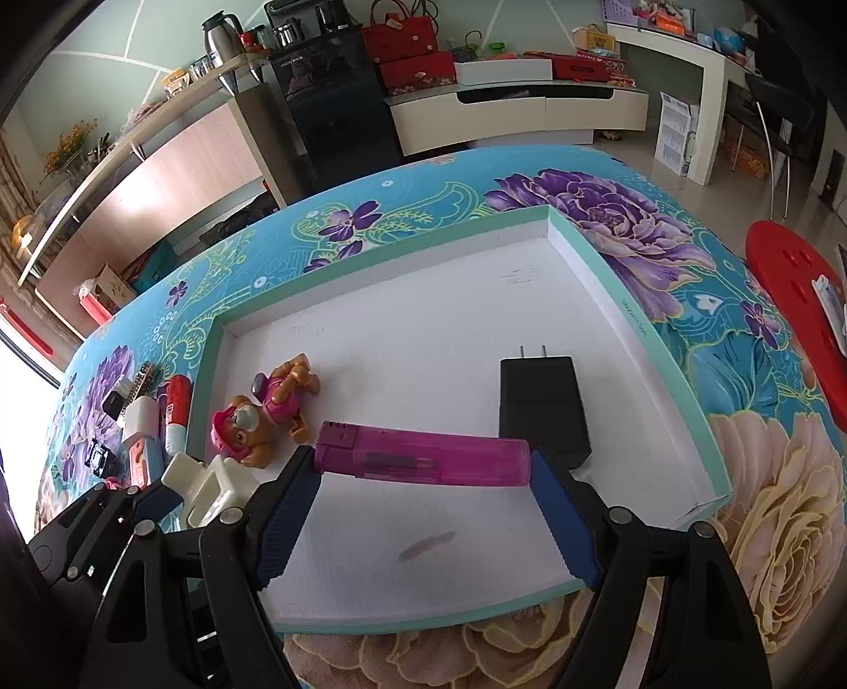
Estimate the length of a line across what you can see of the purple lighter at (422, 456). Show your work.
Physical size ≈ 1.9 cm
Opposite edges: (420, 482), (425, 432)
Size in pixels = √((425 − 420)² + (482 − 432)²) = 50 px
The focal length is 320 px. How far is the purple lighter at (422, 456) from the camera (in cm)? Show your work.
Depth = focal length × physical size / size in pixels = 320 × 1.9 / 50 = 12.2 cm
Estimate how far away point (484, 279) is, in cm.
22.6
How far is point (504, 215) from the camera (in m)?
0.221
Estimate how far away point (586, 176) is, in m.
0.277
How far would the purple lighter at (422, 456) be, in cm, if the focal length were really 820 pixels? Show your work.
Depth = focal length × physical size / size in pixels = 820 × 1.9 / 50 = 31.2 cm
